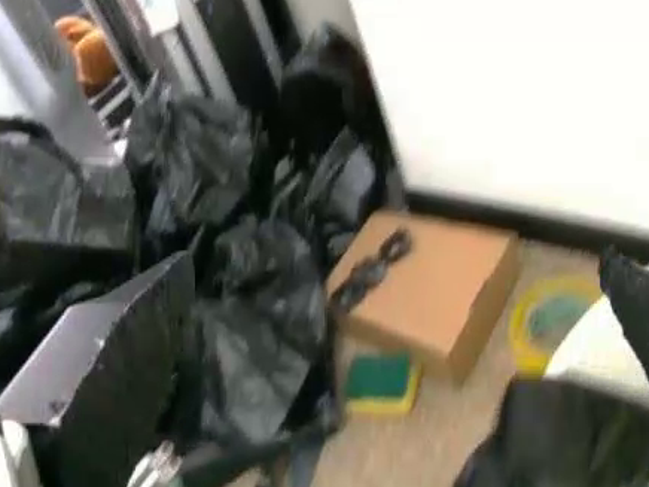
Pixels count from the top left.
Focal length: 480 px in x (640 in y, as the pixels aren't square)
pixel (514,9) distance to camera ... 59.6 centimeters.
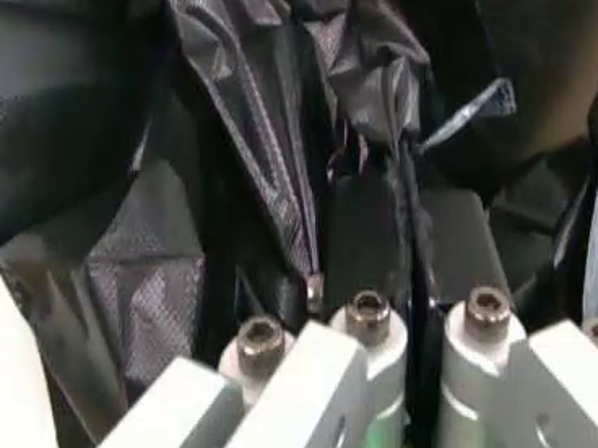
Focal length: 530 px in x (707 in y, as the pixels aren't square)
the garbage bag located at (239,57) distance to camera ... 13.5 centimeters.
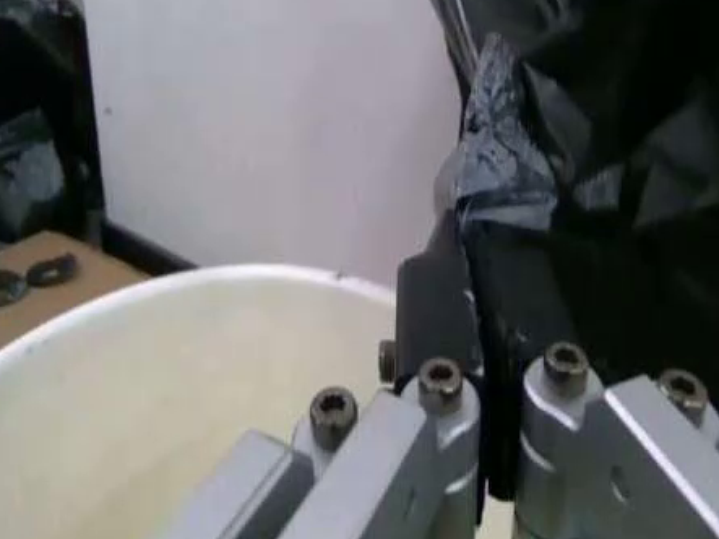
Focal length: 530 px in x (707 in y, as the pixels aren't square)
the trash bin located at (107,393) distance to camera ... 28.3 centimeters.
